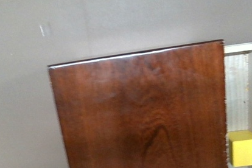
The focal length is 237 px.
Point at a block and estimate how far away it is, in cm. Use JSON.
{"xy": [244, 148], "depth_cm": 40.5}
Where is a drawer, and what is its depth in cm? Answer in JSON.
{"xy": [249, 79], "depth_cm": 41.5}
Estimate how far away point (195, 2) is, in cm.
50.4
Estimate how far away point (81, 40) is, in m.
0.541
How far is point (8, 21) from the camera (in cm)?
54.2
